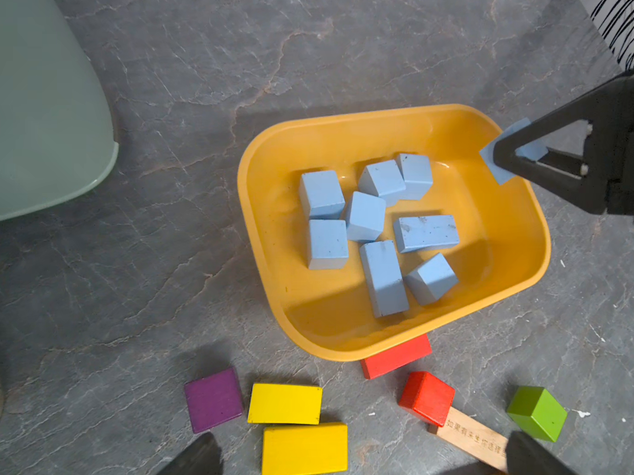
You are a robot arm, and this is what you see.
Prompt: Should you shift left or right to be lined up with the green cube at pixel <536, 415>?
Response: Right.

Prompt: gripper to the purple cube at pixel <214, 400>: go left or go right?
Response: Left.

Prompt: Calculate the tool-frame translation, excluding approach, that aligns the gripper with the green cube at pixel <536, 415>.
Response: 14.7 centimetres to the right / 13.6 centimetres down.

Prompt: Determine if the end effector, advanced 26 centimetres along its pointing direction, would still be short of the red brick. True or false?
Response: False.

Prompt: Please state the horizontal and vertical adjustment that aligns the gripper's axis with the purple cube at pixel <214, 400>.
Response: 9.3 centimetres to the left / 7.1 centimetres down.

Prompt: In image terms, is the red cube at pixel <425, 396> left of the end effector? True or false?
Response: False.

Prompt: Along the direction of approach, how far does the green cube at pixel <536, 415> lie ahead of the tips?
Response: 11.6 centimetres.

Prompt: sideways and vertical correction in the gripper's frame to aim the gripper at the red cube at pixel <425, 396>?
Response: 4.8 centimetres to the right / 10.2 centimetres down.

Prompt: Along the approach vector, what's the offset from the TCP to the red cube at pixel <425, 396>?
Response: 10.5 centimetres.

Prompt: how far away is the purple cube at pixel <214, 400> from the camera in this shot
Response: 19.3 centimetres.

